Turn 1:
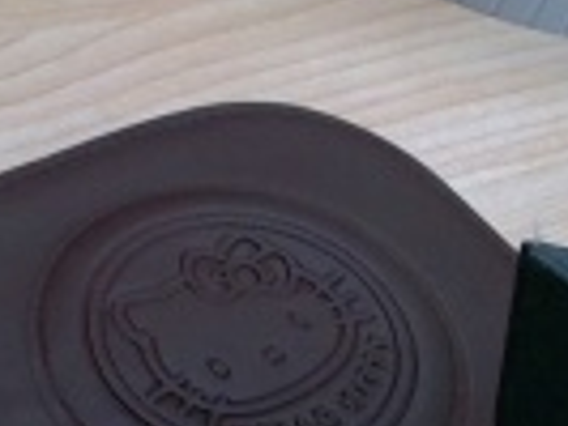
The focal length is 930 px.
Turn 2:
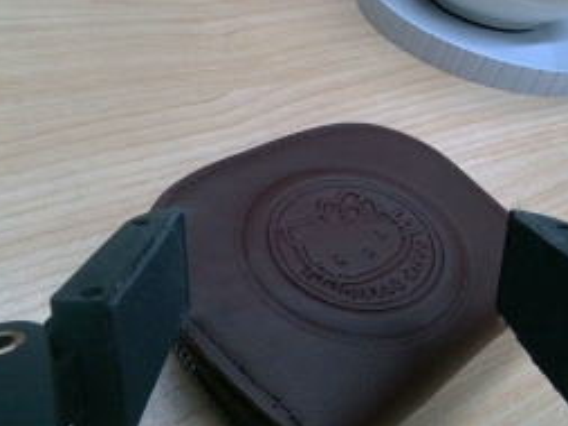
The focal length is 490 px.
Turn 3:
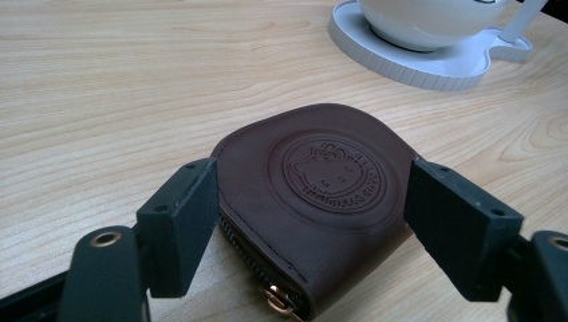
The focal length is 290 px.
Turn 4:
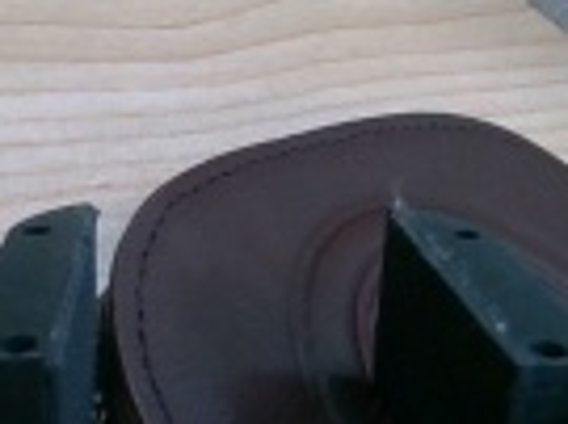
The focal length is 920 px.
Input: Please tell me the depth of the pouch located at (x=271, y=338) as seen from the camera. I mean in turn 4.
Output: approximately 11.4 cm
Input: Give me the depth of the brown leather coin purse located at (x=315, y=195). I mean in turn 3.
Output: approximately 12.5 cm
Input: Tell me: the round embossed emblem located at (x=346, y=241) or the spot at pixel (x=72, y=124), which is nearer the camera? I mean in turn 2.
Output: the round embossed emblem located at (x=346, y=241)
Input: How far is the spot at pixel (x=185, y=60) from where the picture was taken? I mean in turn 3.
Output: approximately 22.3 cm
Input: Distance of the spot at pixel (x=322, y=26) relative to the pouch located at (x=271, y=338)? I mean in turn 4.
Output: approximately 11.7 cm
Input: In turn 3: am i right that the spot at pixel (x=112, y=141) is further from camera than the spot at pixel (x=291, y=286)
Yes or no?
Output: yes
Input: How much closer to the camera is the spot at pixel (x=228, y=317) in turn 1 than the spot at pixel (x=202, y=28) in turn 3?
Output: 12.3 cm
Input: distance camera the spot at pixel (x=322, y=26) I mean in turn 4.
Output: approximately 21.4 cm
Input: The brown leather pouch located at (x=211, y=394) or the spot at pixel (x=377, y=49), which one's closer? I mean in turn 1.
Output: the brown leather pouch located at (x=211, y=394)
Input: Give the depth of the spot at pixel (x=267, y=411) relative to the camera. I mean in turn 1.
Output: approximately 12.9 cm
